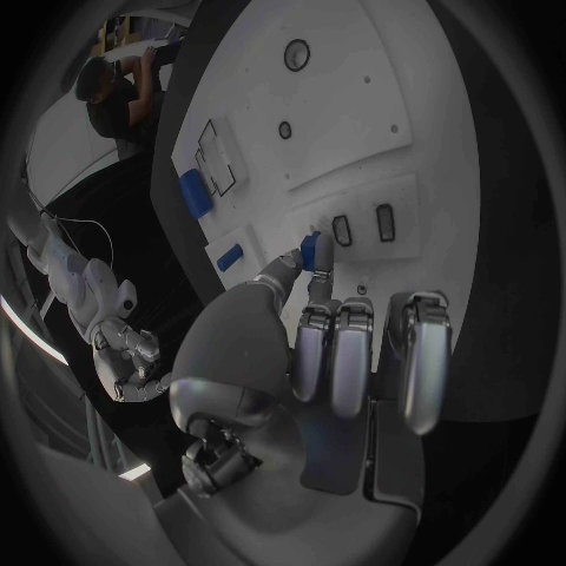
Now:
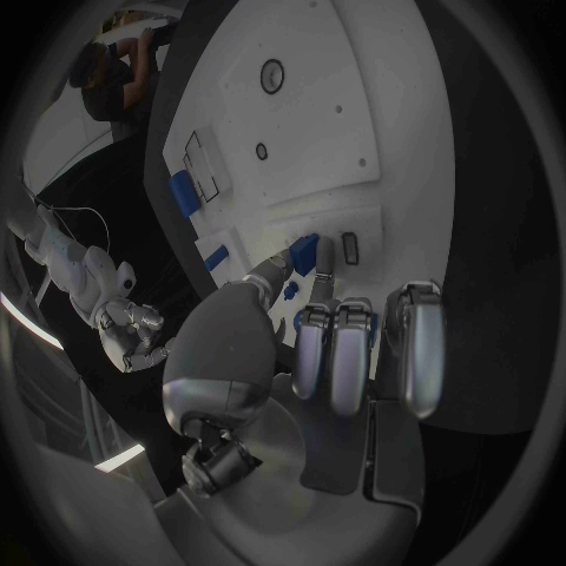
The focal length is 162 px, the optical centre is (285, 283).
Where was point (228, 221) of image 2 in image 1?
[242, 217]
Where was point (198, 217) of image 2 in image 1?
[209, 220]
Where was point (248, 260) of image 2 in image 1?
[264, 257]
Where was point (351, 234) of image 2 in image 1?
[387, 206]
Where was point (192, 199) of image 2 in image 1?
[204, 199]
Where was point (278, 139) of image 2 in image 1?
[304, 114]
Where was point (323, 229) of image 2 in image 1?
[355, 205]
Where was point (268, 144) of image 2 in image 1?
[292, 121]
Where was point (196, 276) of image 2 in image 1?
[205, 289]
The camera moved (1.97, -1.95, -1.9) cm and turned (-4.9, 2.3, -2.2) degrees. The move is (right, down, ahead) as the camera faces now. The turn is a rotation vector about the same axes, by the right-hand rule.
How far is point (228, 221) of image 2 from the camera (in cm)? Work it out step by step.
In image 1: (242, 217)
Lens distortion: too large to triangulate
Depth by eye ≈ 21.8 cm
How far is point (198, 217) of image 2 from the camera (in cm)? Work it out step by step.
In image 1: (209, 220)
Lens distortion: too large to triangulate
Depth by eye ≈ 26.6 cm
